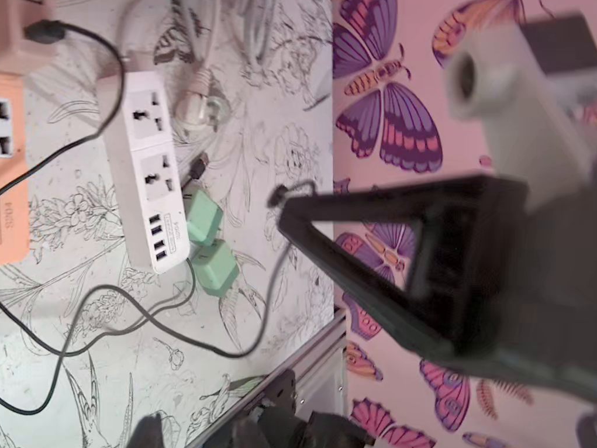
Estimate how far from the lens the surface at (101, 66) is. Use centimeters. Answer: 29.2
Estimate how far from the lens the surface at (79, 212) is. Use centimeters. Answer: 28.3
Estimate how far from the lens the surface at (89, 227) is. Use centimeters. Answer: 29.2
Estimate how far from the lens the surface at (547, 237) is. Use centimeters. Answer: 15.1
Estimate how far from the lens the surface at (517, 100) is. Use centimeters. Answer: 19.3
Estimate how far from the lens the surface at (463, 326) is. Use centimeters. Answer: 15.3
